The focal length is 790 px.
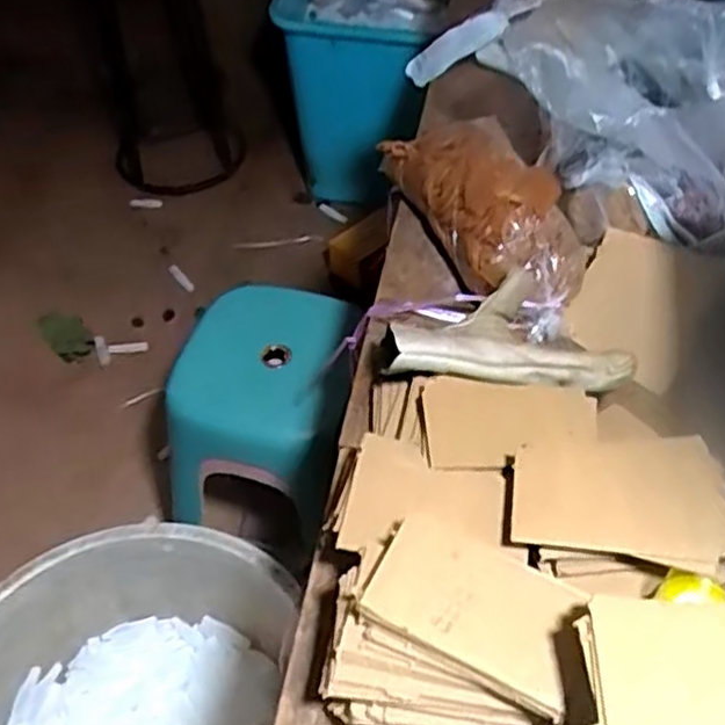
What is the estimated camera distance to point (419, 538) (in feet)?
1.815

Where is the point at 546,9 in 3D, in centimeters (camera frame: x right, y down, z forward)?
(20.9, -40.0, 89.7)

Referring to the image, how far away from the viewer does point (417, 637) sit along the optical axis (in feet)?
1.682

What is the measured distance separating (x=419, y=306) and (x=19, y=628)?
0.773m

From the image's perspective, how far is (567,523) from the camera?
0.585 metres

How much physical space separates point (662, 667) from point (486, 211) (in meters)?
0.507

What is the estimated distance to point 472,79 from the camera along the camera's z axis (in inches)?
45.20

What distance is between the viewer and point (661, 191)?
2.756 feet

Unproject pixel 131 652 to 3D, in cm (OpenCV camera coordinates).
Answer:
(-35.7, 44.8, 123.4)

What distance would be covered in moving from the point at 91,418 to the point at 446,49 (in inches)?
44.48

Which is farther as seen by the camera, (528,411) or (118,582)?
(118,582)

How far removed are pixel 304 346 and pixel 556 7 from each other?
23.37 inches

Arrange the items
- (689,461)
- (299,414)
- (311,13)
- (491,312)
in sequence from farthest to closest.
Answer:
(311,13) → (299,414) → (491,312) → (689,461)

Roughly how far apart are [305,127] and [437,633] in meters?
1.874

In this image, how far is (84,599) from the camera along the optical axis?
1.195 metres

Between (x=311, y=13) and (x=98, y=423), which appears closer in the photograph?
(x=98, y=423)

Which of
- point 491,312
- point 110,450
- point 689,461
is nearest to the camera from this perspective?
point 689,461

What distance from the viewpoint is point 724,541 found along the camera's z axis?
57.4 centimetres

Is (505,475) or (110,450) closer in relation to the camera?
(505,475)

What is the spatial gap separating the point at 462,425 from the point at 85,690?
2.848 feet

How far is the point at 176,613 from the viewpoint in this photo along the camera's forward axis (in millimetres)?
1263

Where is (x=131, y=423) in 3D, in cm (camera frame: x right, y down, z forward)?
(-50.9, 13.6, 175.5)

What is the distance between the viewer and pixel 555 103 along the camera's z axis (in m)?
0.812
